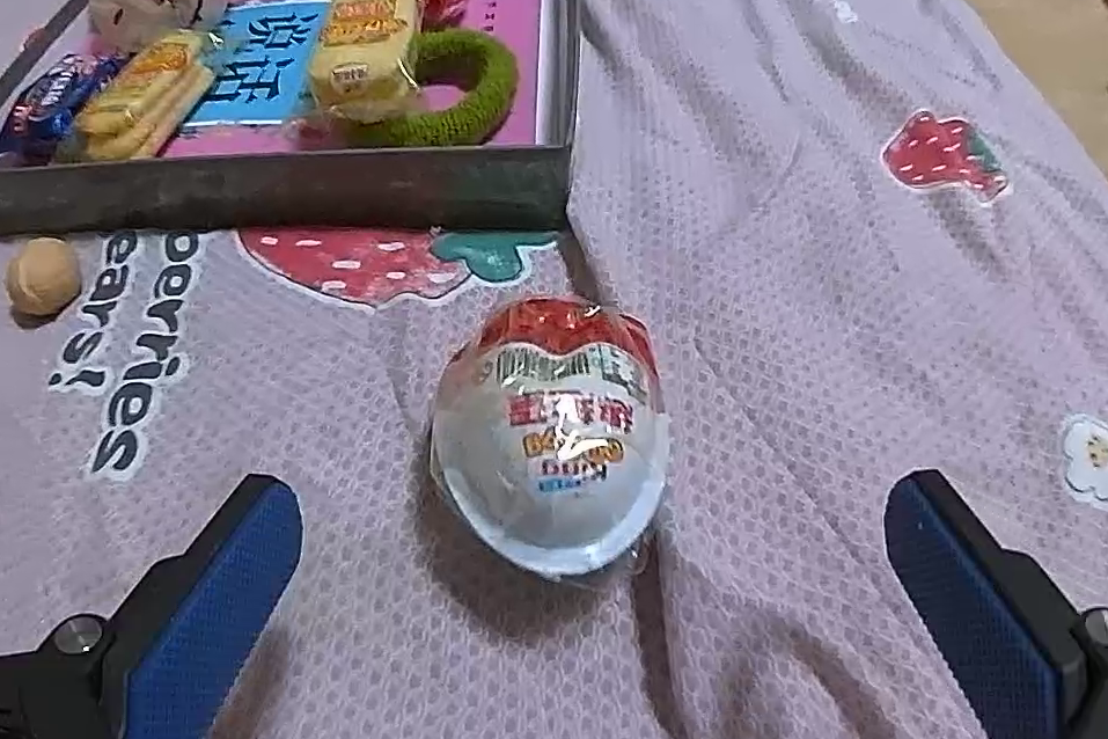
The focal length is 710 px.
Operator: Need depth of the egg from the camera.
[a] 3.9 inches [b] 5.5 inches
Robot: [b] 5.5 inches
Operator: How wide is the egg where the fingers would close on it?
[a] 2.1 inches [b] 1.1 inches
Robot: [a] 2.1 inches
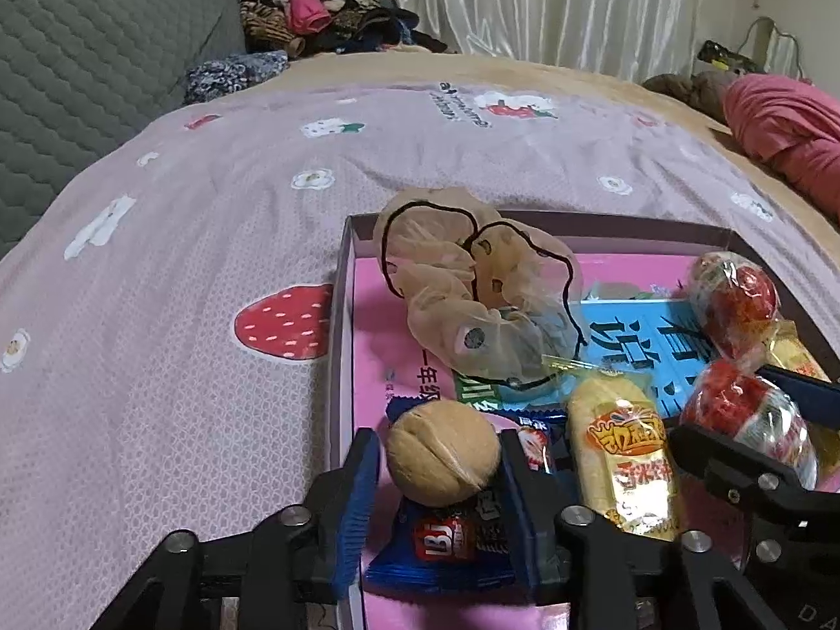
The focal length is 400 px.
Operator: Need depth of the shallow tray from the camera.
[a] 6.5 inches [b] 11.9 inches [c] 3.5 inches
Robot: [a] 6.5 inches
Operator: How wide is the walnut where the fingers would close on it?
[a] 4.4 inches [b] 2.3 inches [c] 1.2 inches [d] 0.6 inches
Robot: [c] 1.2 inches
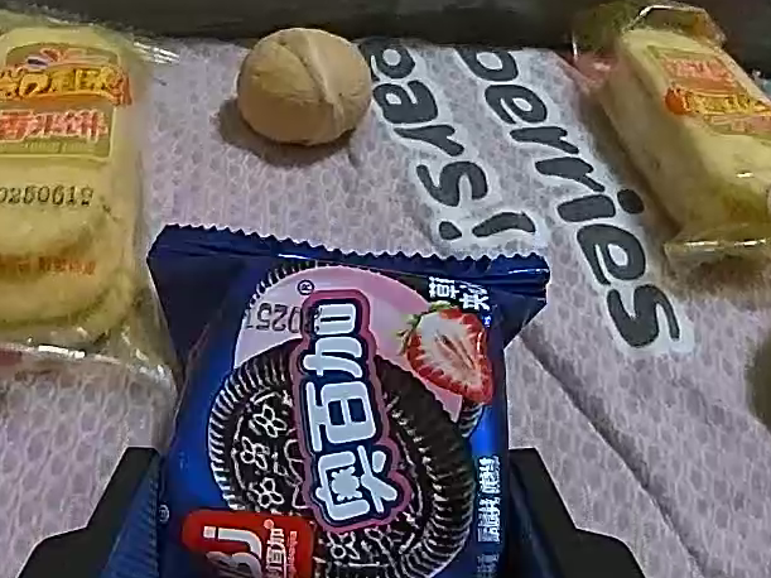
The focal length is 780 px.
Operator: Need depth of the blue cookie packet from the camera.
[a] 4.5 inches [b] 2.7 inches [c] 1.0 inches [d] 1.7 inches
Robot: [a] 4.5 inches
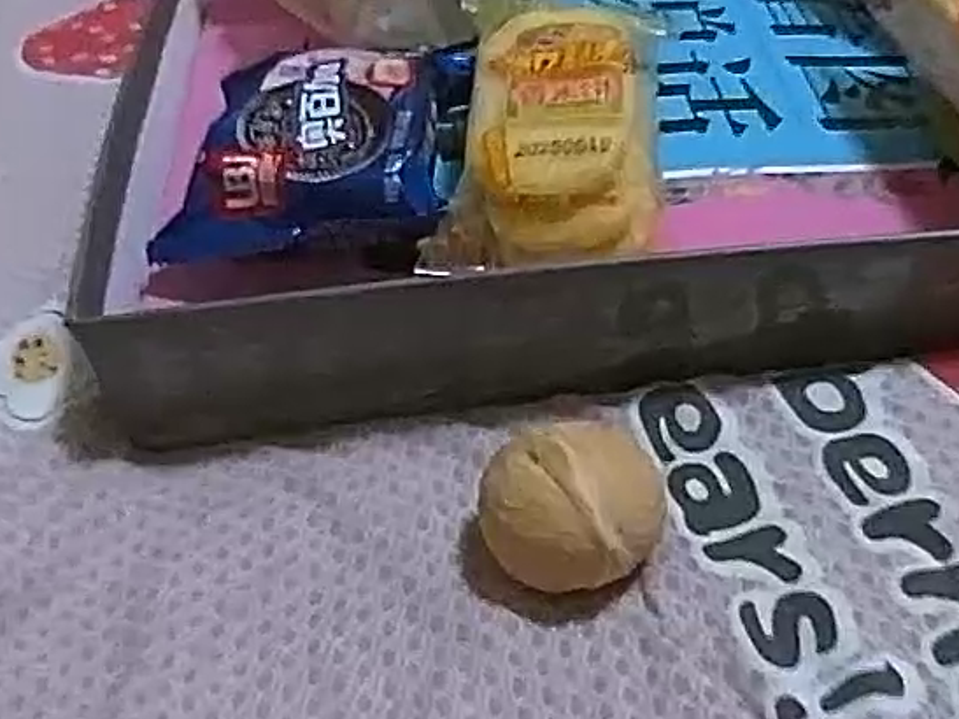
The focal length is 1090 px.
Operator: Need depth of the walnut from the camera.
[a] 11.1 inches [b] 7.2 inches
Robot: [b] 7.2 inches
